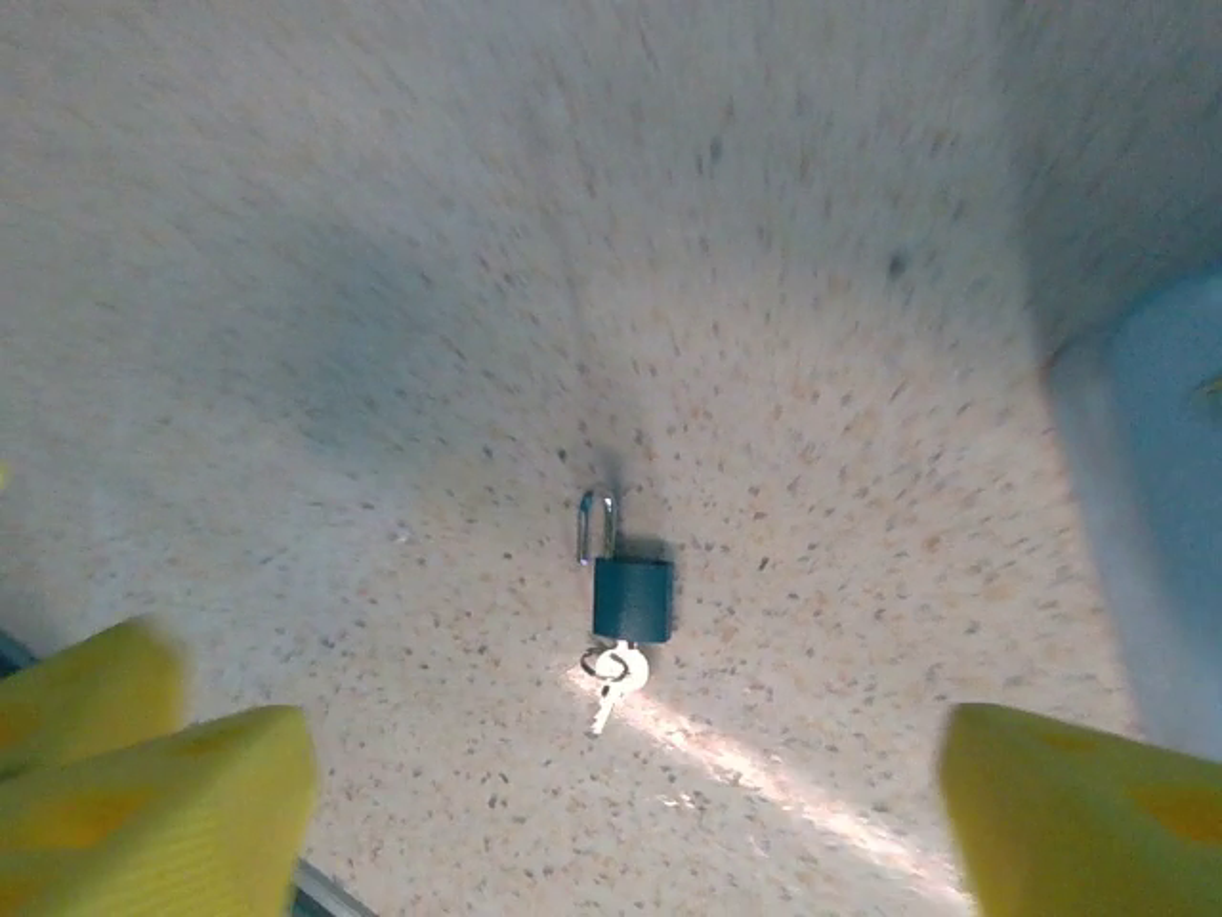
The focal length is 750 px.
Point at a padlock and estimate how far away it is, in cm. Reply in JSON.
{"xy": [634, 587], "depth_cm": 22.6}
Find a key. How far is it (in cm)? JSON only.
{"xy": [625, 663], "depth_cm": 24.0}
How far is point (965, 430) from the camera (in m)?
0.202
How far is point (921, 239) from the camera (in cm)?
20.5
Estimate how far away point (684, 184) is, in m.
0.228
